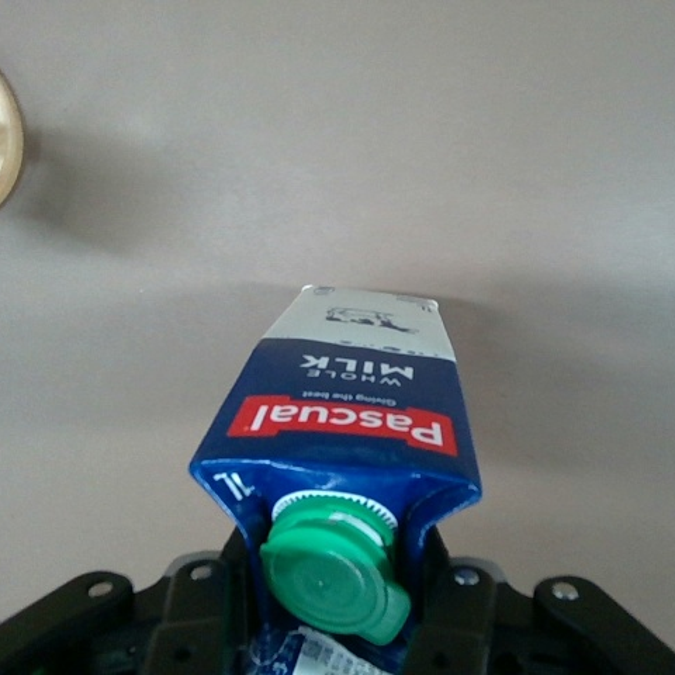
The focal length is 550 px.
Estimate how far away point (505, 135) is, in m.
0.370
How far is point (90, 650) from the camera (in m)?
0.101
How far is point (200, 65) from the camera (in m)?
0.365
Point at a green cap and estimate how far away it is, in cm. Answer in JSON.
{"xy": [328, 549], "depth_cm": 11.7}
